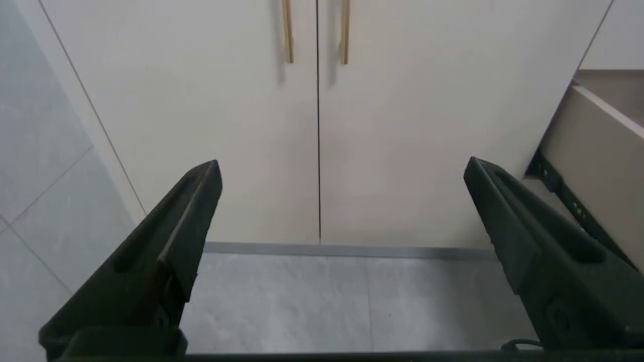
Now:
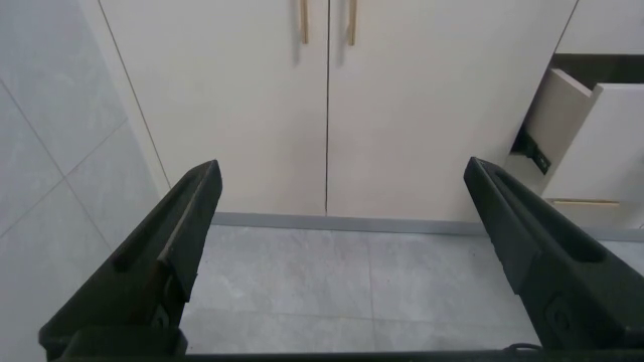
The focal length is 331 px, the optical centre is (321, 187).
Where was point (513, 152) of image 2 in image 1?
[529, 174]
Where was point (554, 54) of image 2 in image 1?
[579, 68]
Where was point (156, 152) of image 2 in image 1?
[128, 181]
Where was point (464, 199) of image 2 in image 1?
[470, 221]
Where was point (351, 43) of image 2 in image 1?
[344, 62]
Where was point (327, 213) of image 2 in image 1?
[321, 241]
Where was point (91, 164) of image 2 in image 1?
[46, 204]
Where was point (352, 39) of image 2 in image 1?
[345, 57]
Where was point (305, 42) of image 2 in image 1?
[290, 62]
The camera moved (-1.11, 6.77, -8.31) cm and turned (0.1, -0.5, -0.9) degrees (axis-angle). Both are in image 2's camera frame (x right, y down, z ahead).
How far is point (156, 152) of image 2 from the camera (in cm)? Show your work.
In image 1: (128, 181)
Lens distortion: small
Without the rotation = (128, 181) rotated by (-0.1, 0.5, 0.9) degrees = (132, 179)
Parallax in y = 179 - 152 = 27 px
Pixels from centre = 179 - 187 = -8 px
Depth = (focal length * move down - pixels from centre * move ahead) / parallax = (331 * 6.77 - (-8) * (-8.31)) / 27 = (2240.87 - 66.48) / 27 = 2174.39 / 27 = 80.5 cm
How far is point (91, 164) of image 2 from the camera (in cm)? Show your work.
In image 1: (46, 204)
Lens distortion: small
Without the rotation = (46, 204) rotated by (-0.1, 0.5, 0.9) degrees = (51, 200)
Parallax in x = 51 - 91 = -40 px
Pixels from centre = 51 - 321 = -270 px
Depth = (focal length * move right - pixels from centre * move ahead) / parallax = (331 * (-1.11) - (-270) * (-8.31)) / (-40) = (-367.41 - 2243.7) / (-40) = -2611.11 / (-40) = 65.3 cm
